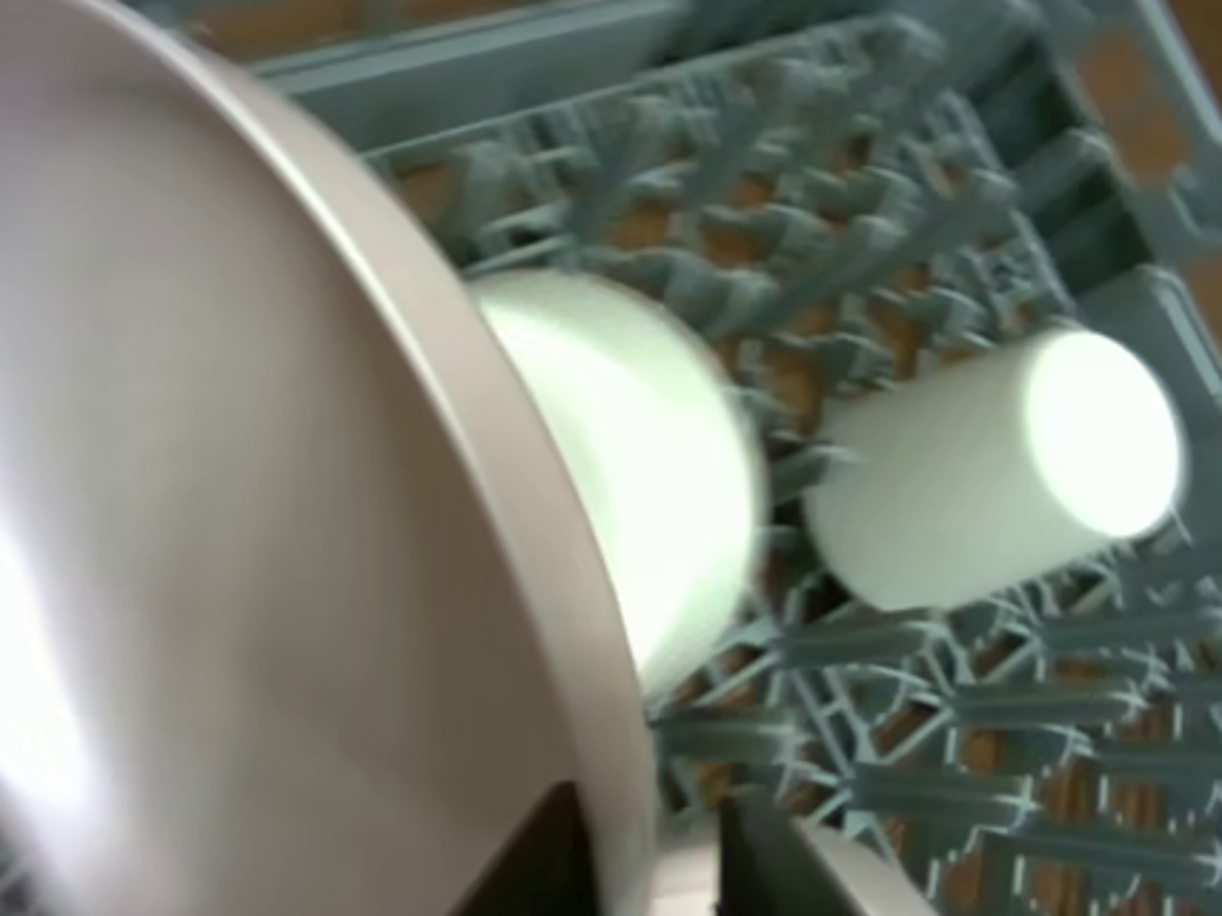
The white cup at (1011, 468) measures 6.3 cm across.
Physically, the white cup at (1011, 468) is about 10.7 cm in length.
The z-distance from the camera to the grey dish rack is 35.6 cm.
